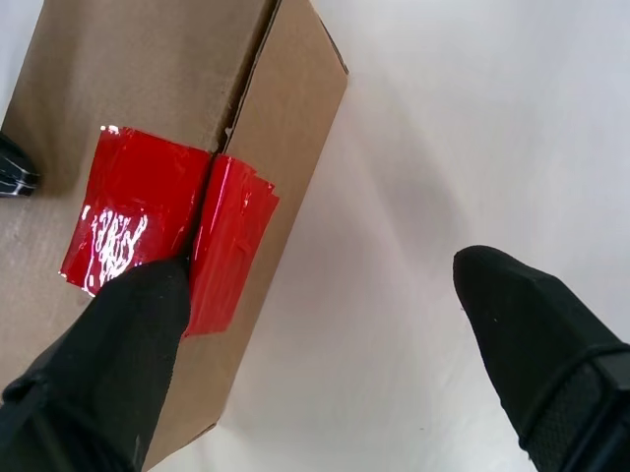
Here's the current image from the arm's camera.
The red tape seen at (x=148, y=220) sits 0.096 m from the camera.
For the spot at pixel (x=25, y=270) versus the spot at pixel (x=494, y=259), the deeper object is the spot at pixel (x=25, y=270).
From where the picture was taken, the spot at pixel (x=40, y=325) is about 0.123 m away.
The scene depth at the spot at pixel (x=335, y=419) is 0.143 m.
The camera's distance to the spot at pixel (x=31, y=264) comes out to 0.126 m.
A straight line from the spot at pixel (x=367, y=442) to the red tape seen at (x=148, y=220) would be 0.108 m long.
